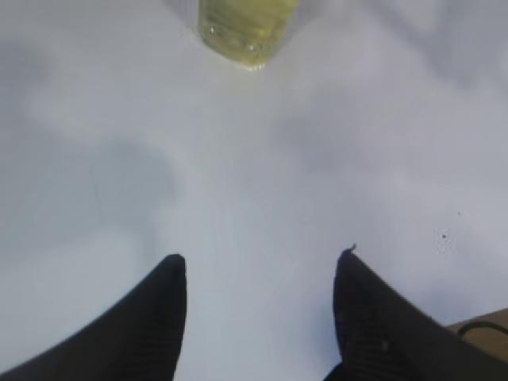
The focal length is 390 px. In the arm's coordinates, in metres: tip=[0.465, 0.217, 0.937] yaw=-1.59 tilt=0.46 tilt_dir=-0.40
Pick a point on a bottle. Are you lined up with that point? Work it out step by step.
Bottle: pixel (244, 29)
Where the gripper would land: (216, 231)
Error right in the image ≈ 0.012 m
Error up in the image ≈ 0.134 m
Image right, in the arm's axes = (cos(yaw), sin(yaw)) = (cos(-1.59), sin(-1.59)) = (-0.019, -1.000)
Image up, in the arm's axes = (-sin(yaw), cos(yaw)) = (1.000, -0.019)
Move = error right × image right + error up × image up = 0.012 × (-0.019, -1.000) + 0.134 × (1.000, -0.019) = (0.134, -0.015) m
New position = tip + move = (0.465, 0.217) + (0.134, -0.015) = (0.599, 0.202) m
Distance to move = √(0.134² + (-0.015)²) = 0.135 m
Lined up (within 0.02 m)? 0.135 ≥ 0.02, so no
